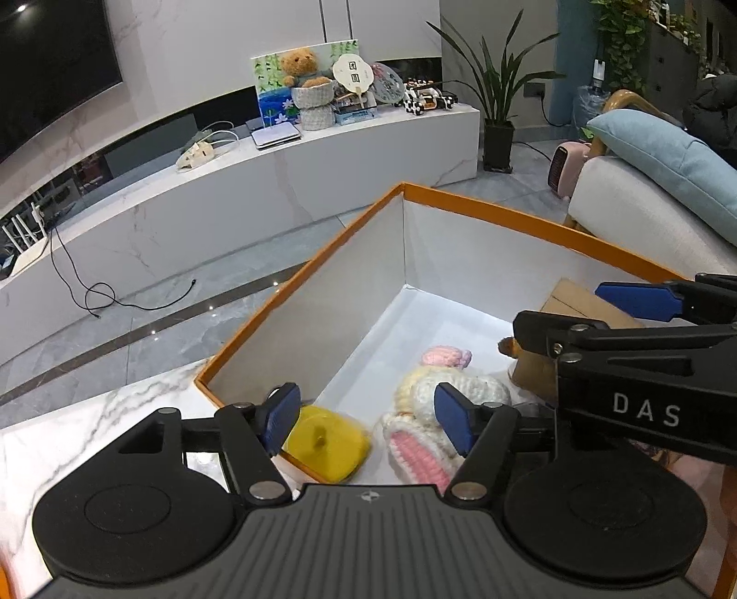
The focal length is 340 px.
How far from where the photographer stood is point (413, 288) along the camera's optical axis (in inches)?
13.28

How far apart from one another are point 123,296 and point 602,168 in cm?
145.7

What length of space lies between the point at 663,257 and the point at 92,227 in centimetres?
146.9

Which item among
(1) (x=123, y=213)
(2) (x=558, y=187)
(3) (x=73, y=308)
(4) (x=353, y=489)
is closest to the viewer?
(4) (x=353, y=489)

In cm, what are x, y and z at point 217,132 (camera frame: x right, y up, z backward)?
(-55.6, 64.0, -104.9)

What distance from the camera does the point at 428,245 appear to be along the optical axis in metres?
0.295

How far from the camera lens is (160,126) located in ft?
3.097

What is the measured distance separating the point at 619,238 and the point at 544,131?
1435mm

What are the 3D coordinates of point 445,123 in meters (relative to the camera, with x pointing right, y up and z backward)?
(0.274, 0.674, -1.106)

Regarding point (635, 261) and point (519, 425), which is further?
point (635, 261)

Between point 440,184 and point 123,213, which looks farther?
point 440,184

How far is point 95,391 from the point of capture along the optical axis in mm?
762

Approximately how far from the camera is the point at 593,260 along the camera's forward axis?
21.1 cm

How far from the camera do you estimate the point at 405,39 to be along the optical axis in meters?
1.042

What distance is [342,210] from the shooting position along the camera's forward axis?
1190mm

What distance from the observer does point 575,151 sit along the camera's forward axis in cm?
103.7

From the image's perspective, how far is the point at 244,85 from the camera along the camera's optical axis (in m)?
0.964

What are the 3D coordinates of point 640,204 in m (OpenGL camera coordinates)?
(0.507, 0.196, -0.475)

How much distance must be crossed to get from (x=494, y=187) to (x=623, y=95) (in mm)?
791

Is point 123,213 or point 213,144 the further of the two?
point 213,144

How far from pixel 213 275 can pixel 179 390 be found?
2.809 feet

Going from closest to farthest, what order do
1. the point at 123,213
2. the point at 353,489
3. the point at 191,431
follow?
the point at 353,489 < the point at 191,431 < the point at 123,213

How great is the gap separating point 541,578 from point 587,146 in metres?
1.505
